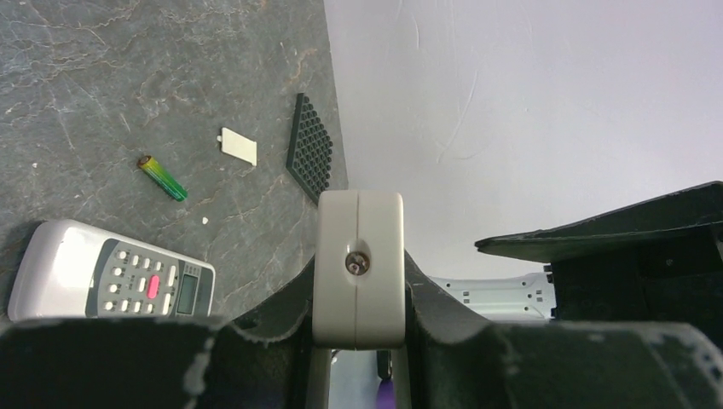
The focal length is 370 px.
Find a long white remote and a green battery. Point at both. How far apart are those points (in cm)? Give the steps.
Long white remote: at (94, 274), depth ≈ 19.7 cm
Green battery: at (149, 164), depth ≈ 25.0 cm
Offset across the image ≈ 6.6 cm
Depth offset = 25.0 - 19.7 = 5.3 cm
Total distance = √(offset across the image² + depth offset²) = √(6.6² + 5.3²) = 8.5 cm
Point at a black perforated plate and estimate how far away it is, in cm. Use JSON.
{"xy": [309, 145], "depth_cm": 53.4}
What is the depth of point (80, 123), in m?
0.212
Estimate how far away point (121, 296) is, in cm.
21.2
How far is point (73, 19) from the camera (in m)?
0.212
